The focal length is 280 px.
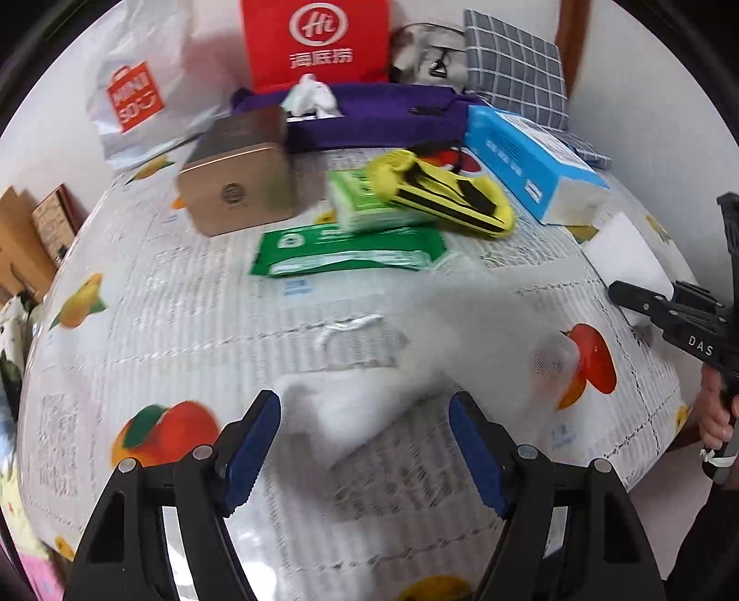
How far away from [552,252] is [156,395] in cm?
29.9

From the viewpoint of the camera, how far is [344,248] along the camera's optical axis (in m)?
0.17

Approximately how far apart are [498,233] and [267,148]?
164mm

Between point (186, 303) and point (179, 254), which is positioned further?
point (179, 254)

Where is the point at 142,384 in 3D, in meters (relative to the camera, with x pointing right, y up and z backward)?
(-0.135, -0.039, -0.130)

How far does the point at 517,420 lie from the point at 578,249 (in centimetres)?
17.5

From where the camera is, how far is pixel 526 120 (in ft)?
0.75

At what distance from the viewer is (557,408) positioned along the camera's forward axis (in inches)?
5.02

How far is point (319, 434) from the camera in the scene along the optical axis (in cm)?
12.4

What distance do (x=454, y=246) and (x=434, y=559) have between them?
19.0cm

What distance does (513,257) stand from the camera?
0.606 feet

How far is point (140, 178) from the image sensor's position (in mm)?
265

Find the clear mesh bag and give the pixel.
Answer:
[453, 352]

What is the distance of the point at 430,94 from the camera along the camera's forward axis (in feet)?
1.17

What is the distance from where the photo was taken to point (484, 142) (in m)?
0.24

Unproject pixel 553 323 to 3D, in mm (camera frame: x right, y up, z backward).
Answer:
(123, -2, -156)

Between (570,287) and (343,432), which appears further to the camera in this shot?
(570,287)
